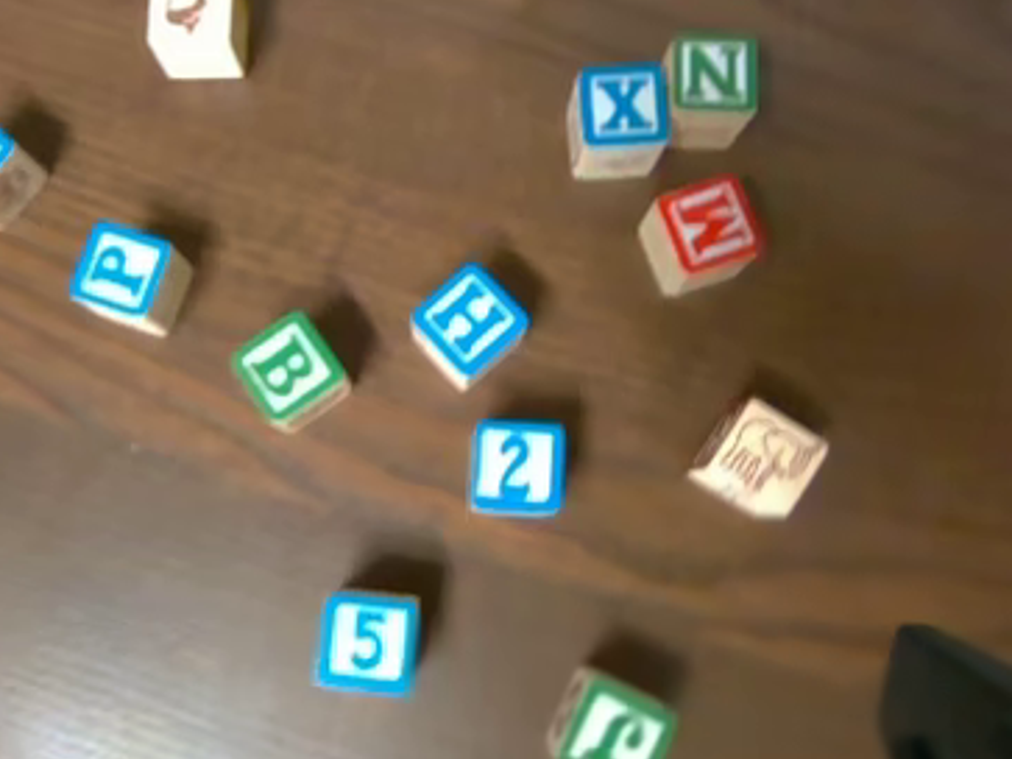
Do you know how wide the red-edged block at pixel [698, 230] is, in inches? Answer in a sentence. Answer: I'd say 1.5 inches.
